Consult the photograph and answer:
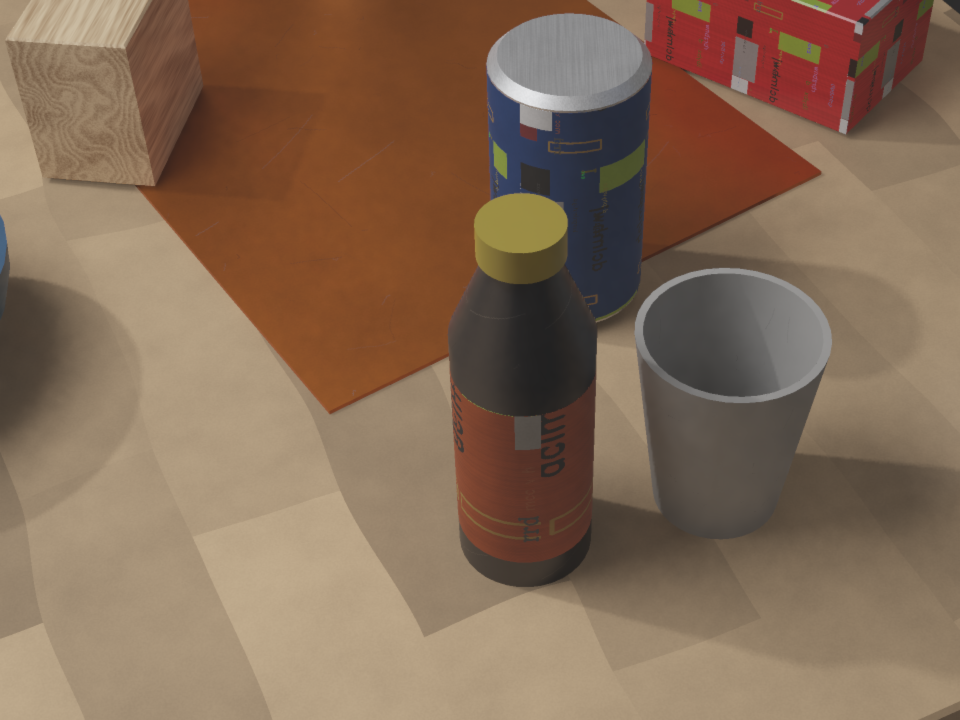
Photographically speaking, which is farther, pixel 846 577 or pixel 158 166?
pixel 158 166

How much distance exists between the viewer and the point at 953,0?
7.010 ft

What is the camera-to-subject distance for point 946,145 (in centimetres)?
79.5

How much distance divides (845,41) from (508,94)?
217 millimetres

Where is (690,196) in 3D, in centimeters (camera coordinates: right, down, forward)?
(10.0, -7.8, 76.9)

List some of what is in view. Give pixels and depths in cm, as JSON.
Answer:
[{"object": "can", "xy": [577, 141], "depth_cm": 63.2}, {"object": "bottle", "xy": [523, 398], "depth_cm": 53.7}]

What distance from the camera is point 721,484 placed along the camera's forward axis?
594 mm

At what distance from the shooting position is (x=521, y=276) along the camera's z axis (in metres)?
0.513

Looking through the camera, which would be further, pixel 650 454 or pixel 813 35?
pixel 813 35

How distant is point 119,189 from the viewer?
0.789 m

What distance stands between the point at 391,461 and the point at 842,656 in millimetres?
194

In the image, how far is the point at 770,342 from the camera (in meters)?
0.613

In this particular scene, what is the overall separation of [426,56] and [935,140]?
266 millimetres

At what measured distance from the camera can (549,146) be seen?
635mm

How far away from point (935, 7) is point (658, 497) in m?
0.396

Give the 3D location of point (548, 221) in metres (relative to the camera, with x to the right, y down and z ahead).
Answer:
(0.022, -0.044, 0.517)

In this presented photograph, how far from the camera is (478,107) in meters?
0.825

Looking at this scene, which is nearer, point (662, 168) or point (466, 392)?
point (466, 392)
